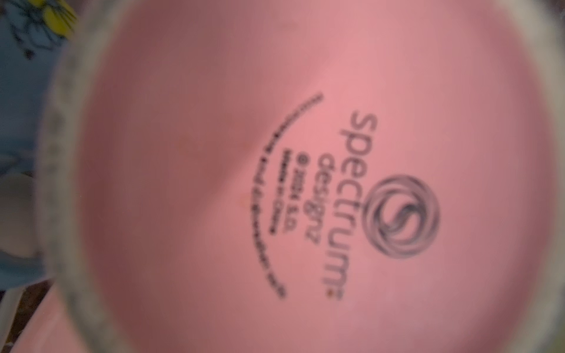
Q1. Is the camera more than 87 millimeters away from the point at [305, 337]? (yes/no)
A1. no

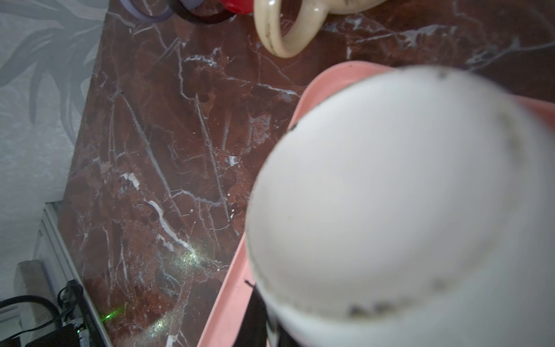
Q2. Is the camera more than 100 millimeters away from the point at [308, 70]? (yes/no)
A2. yes

